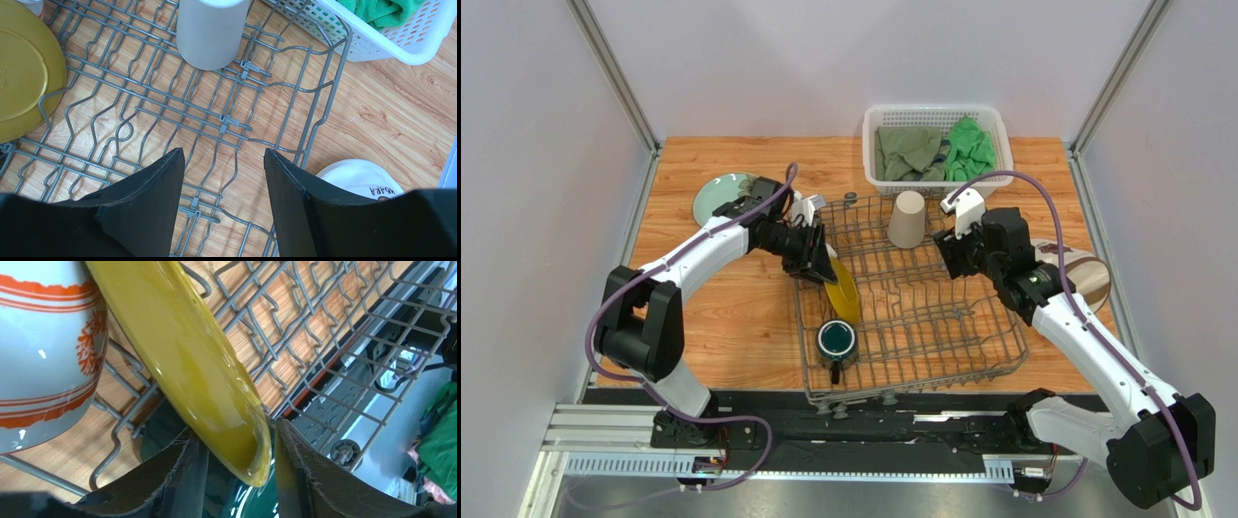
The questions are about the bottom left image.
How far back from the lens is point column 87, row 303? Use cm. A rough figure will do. 11 centimeters
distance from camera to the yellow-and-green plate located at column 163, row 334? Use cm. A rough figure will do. 11 centimeters
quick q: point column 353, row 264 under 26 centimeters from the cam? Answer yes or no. no
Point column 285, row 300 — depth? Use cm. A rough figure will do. 33 centimeters
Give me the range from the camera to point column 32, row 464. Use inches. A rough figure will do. 9 inches
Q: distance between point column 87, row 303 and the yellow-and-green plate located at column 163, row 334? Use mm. 25 millimeters
